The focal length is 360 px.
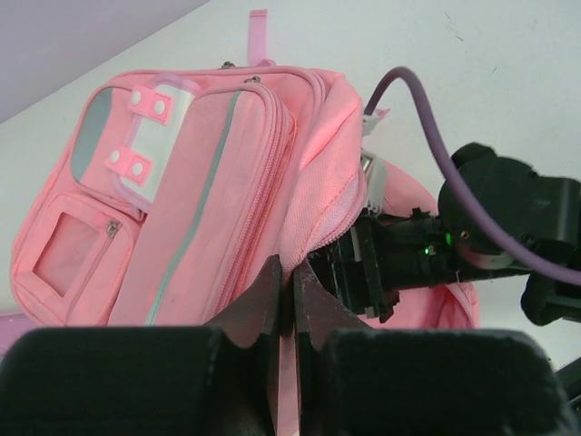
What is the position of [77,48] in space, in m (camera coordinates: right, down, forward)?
(-0.341, -0.272, 0.537)

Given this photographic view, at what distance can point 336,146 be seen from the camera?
0.460ft

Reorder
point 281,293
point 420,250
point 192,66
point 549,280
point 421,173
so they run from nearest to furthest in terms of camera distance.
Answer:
point 281,293
point 549,280
point 420,250
point 421,173
point 192,66

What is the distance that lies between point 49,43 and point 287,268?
594mm

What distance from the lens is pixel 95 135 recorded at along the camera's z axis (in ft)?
1.02

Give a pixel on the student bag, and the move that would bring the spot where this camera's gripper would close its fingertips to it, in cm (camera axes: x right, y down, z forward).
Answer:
[209,182], offset (-4.7, -4.1, 4.4)

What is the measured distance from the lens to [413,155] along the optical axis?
47.3 centimetres

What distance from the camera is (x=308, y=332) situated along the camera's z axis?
0.07m

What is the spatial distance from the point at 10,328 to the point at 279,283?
1.701 feet

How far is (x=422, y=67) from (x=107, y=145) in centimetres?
42.2

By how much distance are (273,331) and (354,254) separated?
0.18 meters

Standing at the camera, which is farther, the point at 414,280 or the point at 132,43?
the point at 132,43

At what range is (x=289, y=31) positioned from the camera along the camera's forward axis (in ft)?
1.78

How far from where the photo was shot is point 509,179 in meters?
0.20

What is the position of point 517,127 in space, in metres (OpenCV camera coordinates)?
(0.285, -0.128, 0.464)

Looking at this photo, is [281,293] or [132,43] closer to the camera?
[281,293]

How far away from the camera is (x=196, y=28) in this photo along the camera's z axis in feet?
1.84

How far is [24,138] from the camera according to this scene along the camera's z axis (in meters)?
0.57
